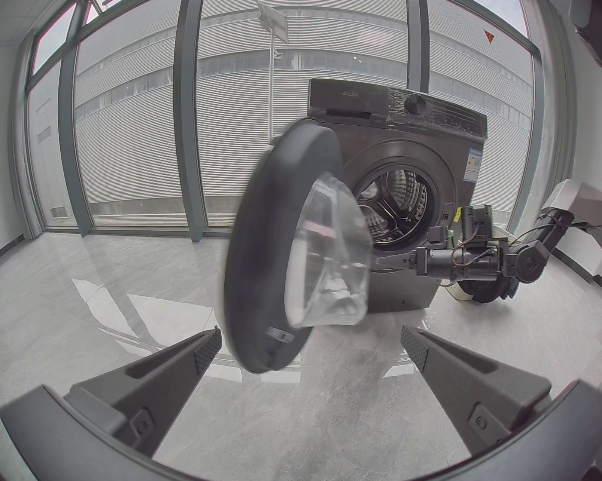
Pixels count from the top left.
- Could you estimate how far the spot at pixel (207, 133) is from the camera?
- The depth is 1123 millimetres.
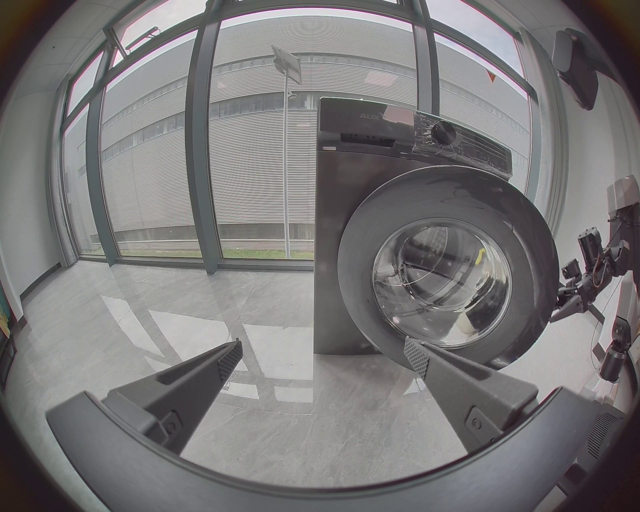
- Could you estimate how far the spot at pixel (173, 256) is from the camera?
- The depth is 1256 millimetres.
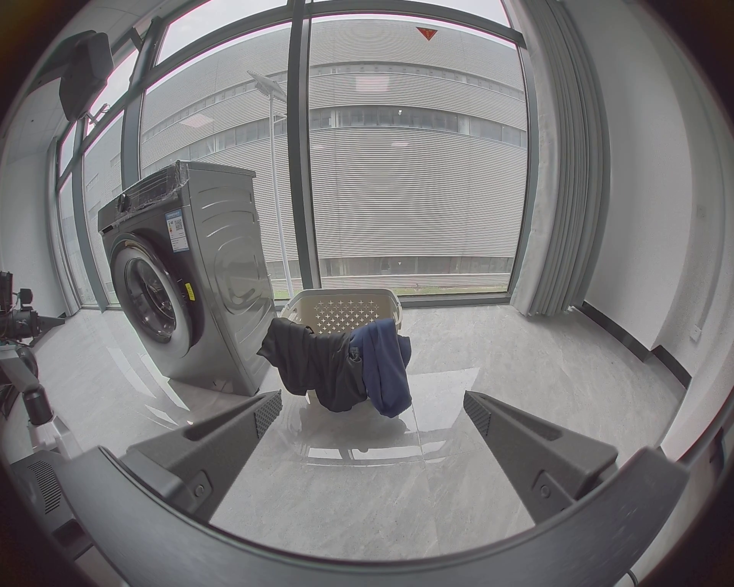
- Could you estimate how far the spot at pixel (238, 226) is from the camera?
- The depth is 610 millimetres.
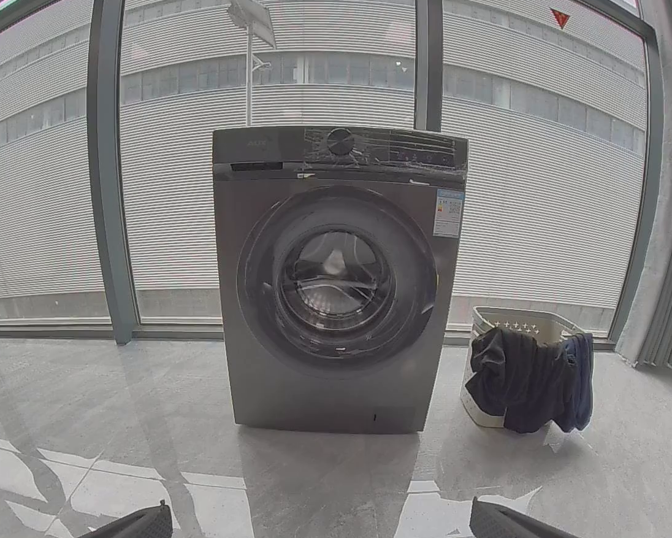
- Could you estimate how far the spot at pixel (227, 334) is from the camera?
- The depth is 800 millimetres.
